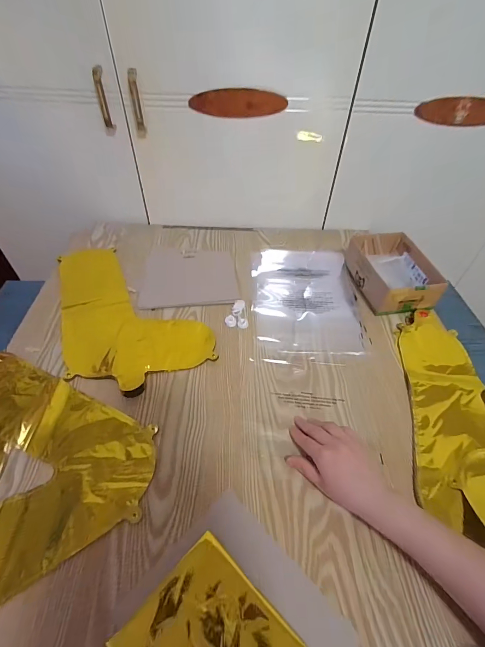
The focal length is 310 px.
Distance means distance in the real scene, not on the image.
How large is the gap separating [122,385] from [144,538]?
0.690ft

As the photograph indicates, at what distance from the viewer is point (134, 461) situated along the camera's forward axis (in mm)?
418

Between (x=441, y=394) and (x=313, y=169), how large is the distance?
1.848ft

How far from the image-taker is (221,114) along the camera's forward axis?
2.100ft

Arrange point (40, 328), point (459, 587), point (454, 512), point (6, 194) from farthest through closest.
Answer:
point (6, 194) → point (40, 328) → point (454, 512) → point (459, 587)

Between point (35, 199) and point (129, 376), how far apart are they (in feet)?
2.677

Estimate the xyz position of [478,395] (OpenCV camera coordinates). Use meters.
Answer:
(0.379, 0.116, 0.499)

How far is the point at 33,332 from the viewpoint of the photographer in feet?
1.859

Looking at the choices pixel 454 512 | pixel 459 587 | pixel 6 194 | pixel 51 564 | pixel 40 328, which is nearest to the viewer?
pixel 459 587

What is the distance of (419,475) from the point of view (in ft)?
1.363

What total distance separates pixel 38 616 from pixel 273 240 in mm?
758

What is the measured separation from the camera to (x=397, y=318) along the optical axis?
61.8cm

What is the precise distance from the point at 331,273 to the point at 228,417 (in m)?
0.409

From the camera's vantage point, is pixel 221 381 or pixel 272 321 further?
pixel 272 321

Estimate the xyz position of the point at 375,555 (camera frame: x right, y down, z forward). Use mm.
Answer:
(153, 269, 358)

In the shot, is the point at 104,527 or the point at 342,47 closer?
the point at 104,527

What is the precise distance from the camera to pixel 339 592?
0.334m

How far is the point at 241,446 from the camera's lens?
439mm

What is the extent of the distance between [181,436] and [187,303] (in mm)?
277

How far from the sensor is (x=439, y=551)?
1.043ft

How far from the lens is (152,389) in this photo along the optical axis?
1.629ft

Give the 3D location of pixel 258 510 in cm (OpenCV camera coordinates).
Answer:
(2.0, 23.3, 38.5)

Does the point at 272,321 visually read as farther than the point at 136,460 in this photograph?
Yes
